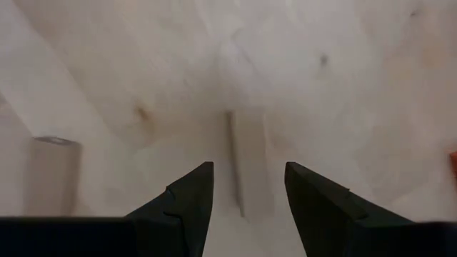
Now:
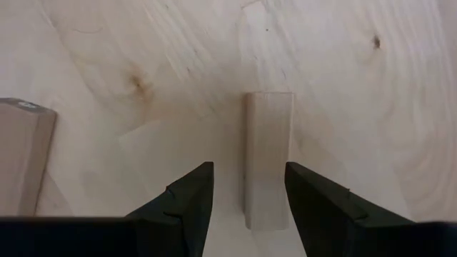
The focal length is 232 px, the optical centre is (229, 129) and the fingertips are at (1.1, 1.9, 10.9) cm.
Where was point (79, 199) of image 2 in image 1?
[103, 207]
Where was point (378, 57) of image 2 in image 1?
[327, 72]
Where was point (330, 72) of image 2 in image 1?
[292, 88]
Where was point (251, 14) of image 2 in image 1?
[226, 49]
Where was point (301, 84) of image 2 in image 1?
[271, 99]
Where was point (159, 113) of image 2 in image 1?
[161, 134]
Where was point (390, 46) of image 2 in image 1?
[336, 63]
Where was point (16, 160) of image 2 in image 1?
[53, 183]
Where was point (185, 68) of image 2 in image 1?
[178, 97]
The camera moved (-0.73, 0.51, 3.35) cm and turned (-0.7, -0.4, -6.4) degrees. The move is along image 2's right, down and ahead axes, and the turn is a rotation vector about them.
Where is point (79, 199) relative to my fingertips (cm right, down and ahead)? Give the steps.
Same point in image 1: (103, 207)
Lens distortion: small
Corrected for the turn = (103, 207) rotated by (0.7, 0.4, 6.4) degrees = (98, 189)
Shift in x = 98 − 79 = 19 px
Pixels from centre = 98 − 229 = -131 px
Depth = (focal length × move right − pixels from centre × move ahead) ÷ shift = (232 × (-0.73) − (-131) × 3.35) ÷ 19 = (-169.36 − (-438.85)) ÷ 19 = 269.49 ÷ 19 = 14.2 cm
Right of the camera = (x − centre x) × depth ÷ focal length = (79 − 229) × 14.2 ÷ 232 = -9.2 cm
Down from the camera = (y − centre y) × depth ÷ focal length = (199 − 129) × 14.2 ÷ 232 = 4.3 cm
Offset = (right, down, depth) − fingertips = (-9.2, 4.3, 14.2) − (1.1, 1.9, 10.9) = (-10.3, 2.4, 3.3) cm
If I closed now, would that point be between the fingertips? no
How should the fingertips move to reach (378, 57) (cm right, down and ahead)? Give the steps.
Same point in image 1: (327, 72)
Lens distortion: small
Corrected for the turn = (327, 72) rotated by (0.7, 0.4, 6.4) degrees = (335, 80)
Shift in x = 335 − 378 = -43 px
Pixels from centre = 335 − 229 = 106 px
Depth = (focal length × move right − pixels from centre × move ahead) ÷ shift = (232 × (-0.73) − 106 × 3.35) ÷ (-43) = (-169.36 − 355.1) ÷ (-43) = -524.46 ÷ (-43) = 12.2 cm
Right of the camera = (x − centre x) × depth ÷ focal length = (378 − 229) × 12.2 ÷ 232 = 7.8 cm
Down from the camera = (y − centre y) × depth ÷ focal length = (57 − 129) × 12.2 ÷ 232 = -3.8 cm
Offset = (right, down, depth) − fingertips = (7.8, -3.8, 12.2) − (1.1, 1.9, 10.9) = (6.7, -5.7, 1.3) cm
If I closed now, would that point be between the fingertips? no
